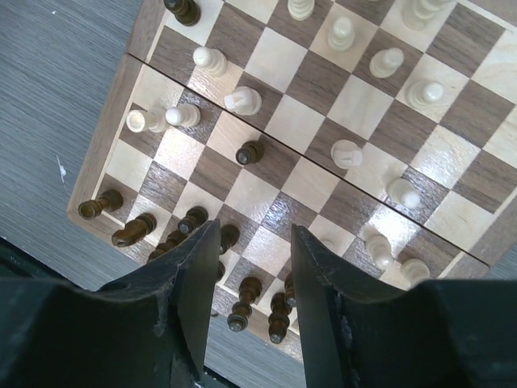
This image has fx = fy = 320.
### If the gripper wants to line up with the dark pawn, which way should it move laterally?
Left.

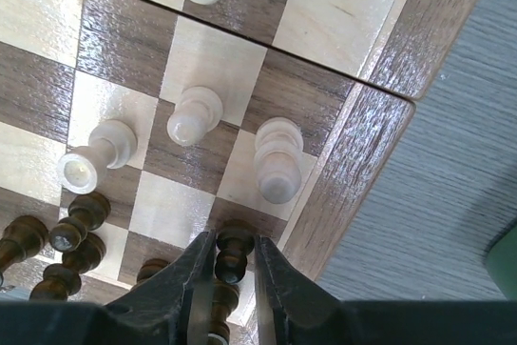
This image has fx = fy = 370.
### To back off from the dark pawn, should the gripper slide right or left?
Right.

